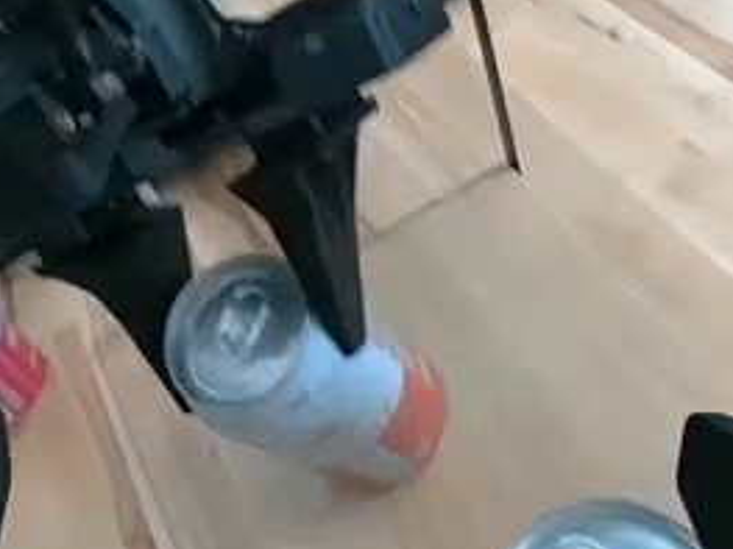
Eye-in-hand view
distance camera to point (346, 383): 11.7 in
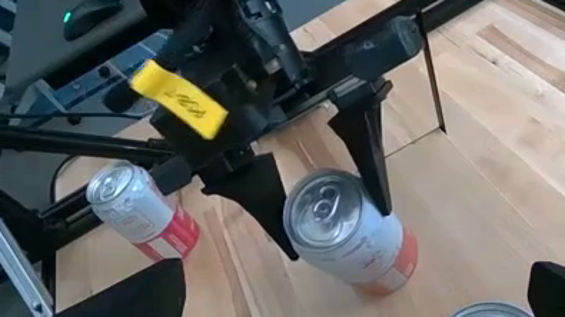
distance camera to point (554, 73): 19.7 in
